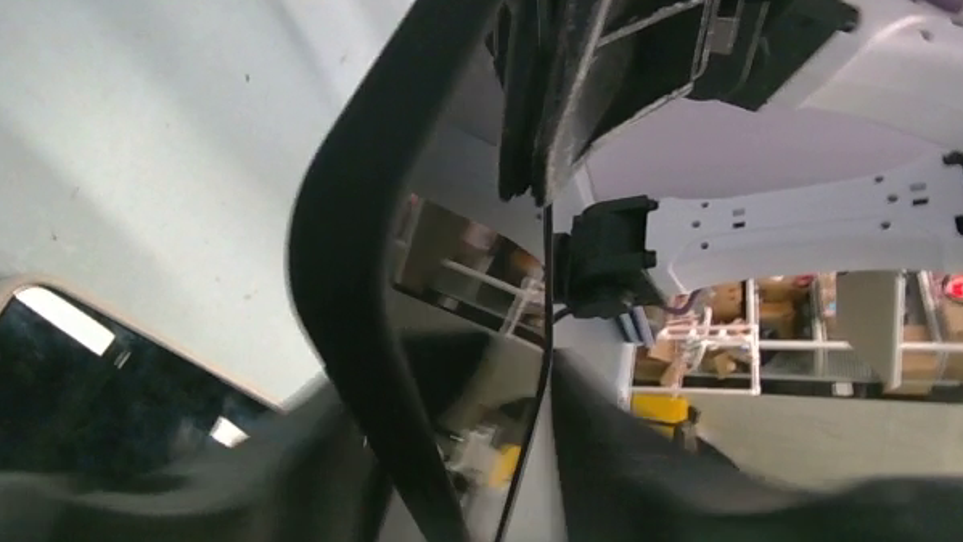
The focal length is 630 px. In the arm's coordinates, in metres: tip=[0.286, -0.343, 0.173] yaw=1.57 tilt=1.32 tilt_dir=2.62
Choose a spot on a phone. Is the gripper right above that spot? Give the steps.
Phone: pixel (61, 390)
Spot straight below the gripper: (74, 330)
Offset right in the picture: about -0.003 m
Offset up in the picture: about -0.020 m
Picture right, in the arm's axes = (cos(yaw), sin(yaw)) = (cos(1.57), sin(1.57)) = (0.001, 1.000)
Picture up, in the arm's axes = (-sin(yaw), cos(yaw)) = (-1.000, 0.001)
Move = offset right * picture right + offset up * picture up = -0.003 * (0.001, 1.000) + (-0.020) * (-1.000, 0.001) = (0.020, -0.003) m
Goal = tip + move = (0.286, -0.343) + (0.020, -0.003) = (0.306, -0.346) m
Length of the move = sqrt(0.020^2 + (-0.003)^2) = 0.02022 m
Lined up (within 0.02 m)? 0.02022 >= 0.02, so no
